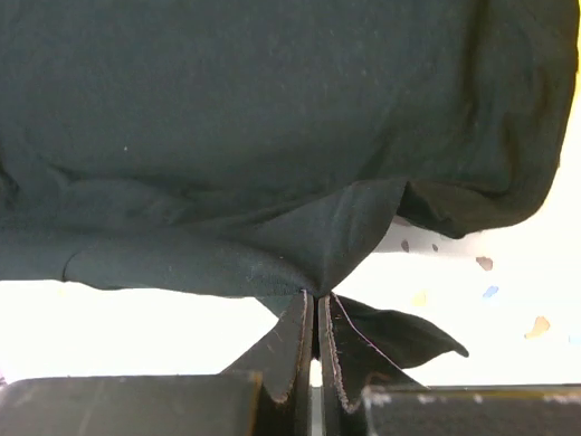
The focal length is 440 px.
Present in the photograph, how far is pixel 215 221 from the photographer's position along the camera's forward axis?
1.100ft

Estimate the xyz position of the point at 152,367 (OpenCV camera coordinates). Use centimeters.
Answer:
(-15.4, 16.7, 49.2)

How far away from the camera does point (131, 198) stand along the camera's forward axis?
402 millimetres

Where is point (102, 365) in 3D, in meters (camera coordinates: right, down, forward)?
(-0.235, 0.184, 0.554)

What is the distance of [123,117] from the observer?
1.343ft

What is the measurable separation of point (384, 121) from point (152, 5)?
217 millimetres

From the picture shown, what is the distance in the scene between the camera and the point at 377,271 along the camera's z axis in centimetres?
30.3

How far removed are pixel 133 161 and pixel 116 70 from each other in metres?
0.079

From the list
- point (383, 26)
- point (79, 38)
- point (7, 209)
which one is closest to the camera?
point (383, 26)

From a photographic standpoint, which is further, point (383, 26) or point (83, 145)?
point (83, 145)

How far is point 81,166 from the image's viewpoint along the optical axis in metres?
0.454

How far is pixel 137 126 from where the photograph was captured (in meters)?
0.400

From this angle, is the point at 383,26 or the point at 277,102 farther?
the point at 277,102

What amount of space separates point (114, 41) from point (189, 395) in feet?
1.385

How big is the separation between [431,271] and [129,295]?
33.7cm

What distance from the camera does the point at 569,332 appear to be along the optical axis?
0.240 metres

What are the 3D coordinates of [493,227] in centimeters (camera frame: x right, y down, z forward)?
(11.3, 0.5, 23.8)

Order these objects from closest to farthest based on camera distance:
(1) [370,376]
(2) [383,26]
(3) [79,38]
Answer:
1. (1) [370,376]
2. (2) [383,26]
3. (3) [79,38]

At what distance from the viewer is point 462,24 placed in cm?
23.7

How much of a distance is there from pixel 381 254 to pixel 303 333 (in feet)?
0.679

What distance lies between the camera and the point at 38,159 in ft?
1.635

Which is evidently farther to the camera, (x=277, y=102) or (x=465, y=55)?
(x=277, y=102)

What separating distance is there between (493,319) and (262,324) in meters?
0.193
